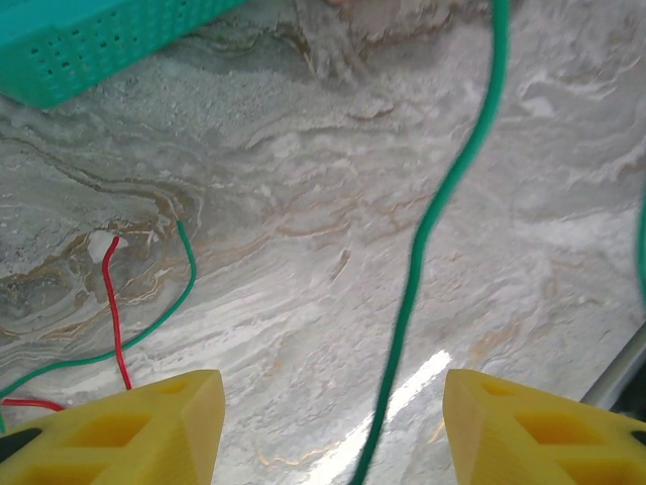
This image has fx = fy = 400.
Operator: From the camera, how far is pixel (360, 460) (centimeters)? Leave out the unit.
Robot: 25.1
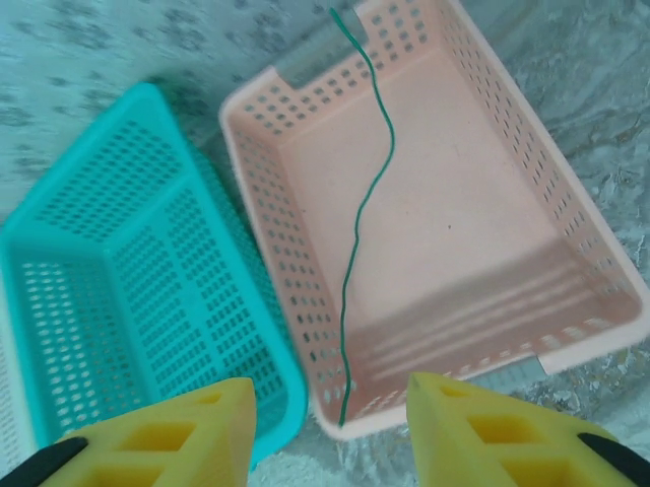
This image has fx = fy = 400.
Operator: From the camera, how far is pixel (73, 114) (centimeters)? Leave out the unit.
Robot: 40.1
